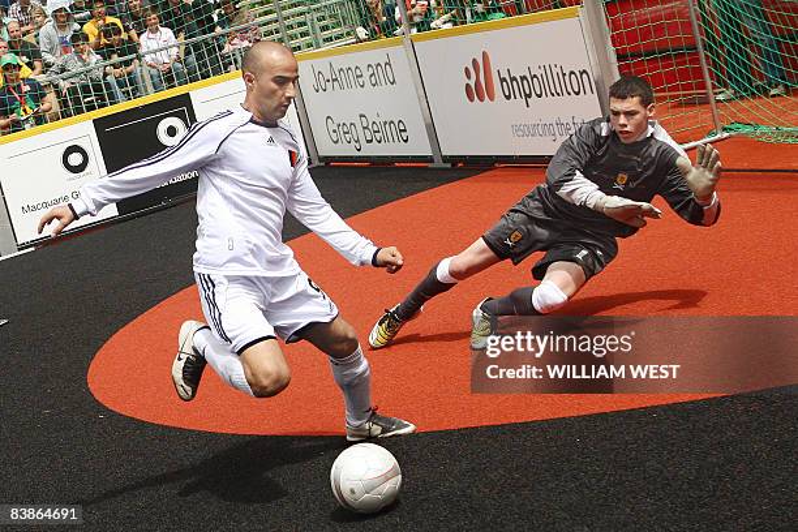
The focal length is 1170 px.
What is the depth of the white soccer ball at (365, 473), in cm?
458.6
